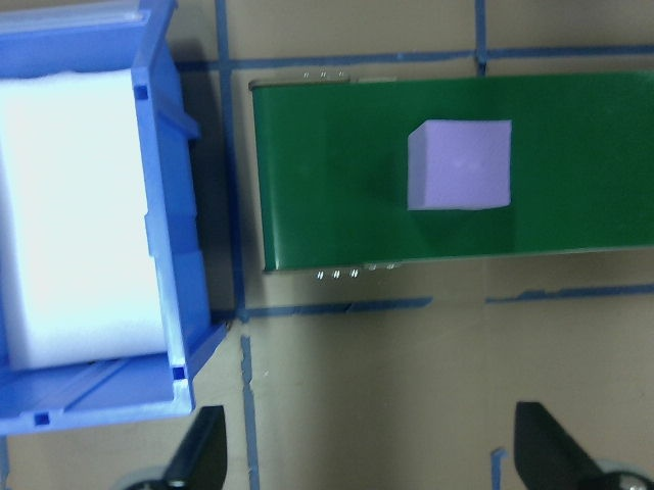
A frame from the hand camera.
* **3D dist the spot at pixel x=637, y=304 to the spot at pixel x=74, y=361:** 53.0 centimeters.
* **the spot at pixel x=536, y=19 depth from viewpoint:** 44.8 centimeters.
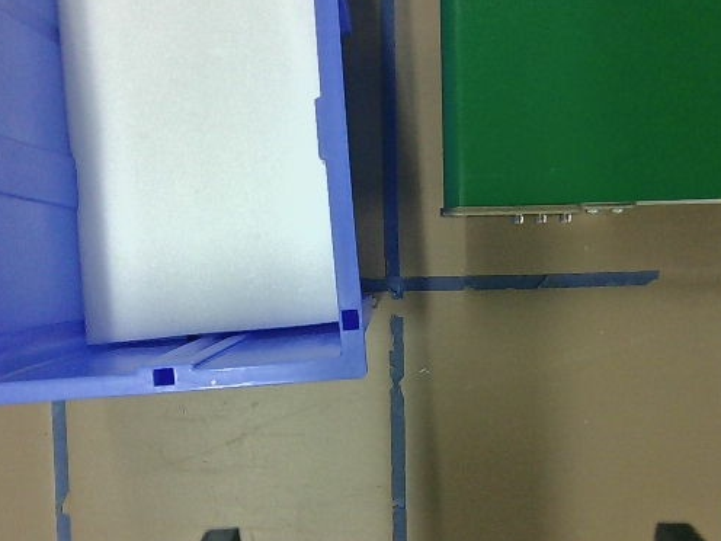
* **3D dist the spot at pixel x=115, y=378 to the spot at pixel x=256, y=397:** 14.9 centimeters.
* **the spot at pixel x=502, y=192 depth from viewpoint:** 39.4 centimeters.
